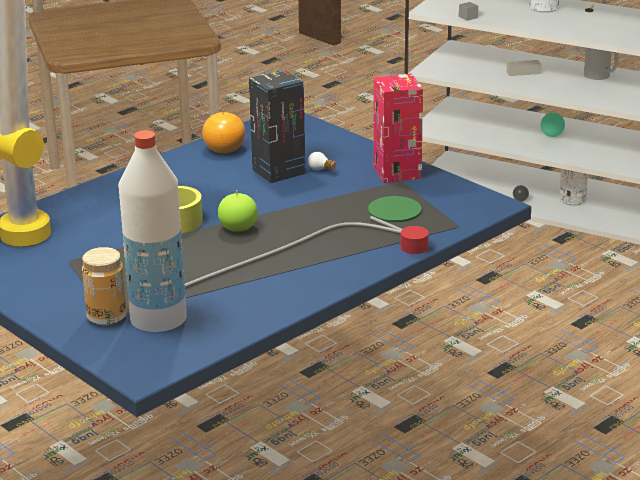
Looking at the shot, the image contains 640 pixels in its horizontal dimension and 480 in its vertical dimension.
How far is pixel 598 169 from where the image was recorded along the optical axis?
12.424 feet

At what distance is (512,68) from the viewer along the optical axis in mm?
3891

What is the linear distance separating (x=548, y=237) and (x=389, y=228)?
1.33m

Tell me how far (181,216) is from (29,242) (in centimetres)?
26.0

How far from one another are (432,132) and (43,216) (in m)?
1.61

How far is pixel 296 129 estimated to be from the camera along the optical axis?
276.6 centimetres

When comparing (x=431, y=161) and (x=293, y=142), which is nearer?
(x=293, y=142)

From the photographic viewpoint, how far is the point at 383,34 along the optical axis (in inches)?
203.12

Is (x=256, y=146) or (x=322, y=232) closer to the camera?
(x=322, y=232)

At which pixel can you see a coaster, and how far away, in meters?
(394, 209), 2.674 meters

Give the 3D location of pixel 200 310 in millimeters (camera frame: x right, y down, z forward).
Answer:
(-188, 111, 2388)

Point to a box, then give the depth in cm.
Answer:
[277,125], 274.0 cm

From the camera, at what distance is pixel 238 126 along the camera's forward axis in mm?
2871

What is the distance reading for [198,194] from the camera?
8.667 ft

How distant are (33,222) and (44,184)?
5.290 ft

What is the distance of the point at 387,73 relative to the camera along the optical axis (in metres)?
4.85

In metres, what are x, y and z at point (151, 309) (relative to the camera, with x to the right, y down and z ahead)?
(-0.256, 0.106, 2.312)

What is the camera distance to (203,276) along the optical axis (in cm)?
246.7
